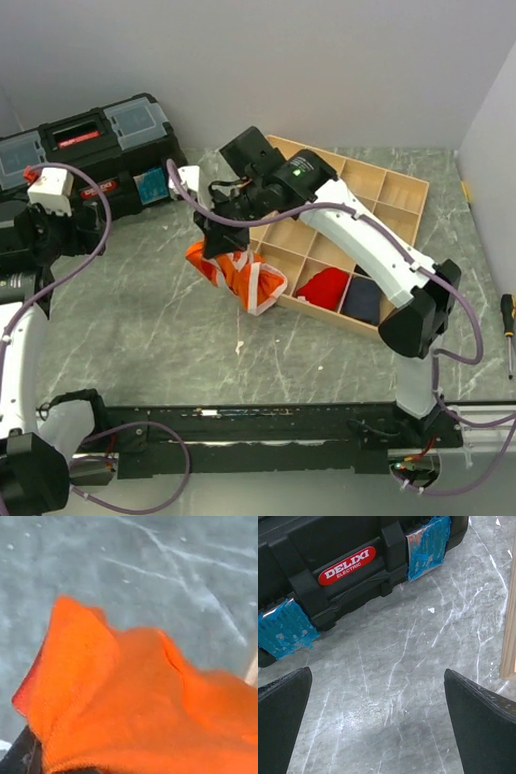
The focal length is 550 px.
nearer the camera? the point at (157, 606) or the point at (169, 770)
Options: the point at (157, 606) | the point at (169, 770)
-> the point at (169, 770)
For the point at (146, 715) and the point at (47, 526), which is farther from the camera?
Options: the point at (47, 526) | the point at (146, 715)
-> the point at (47, 526)
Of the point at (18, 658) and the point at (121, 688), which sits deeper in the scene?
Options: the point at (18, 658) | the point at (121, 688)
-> the point at (18, 658)
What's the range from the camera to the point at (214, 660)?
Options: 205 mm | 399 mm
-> 399 mm
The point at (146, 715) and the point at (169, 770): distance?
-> 17 mm
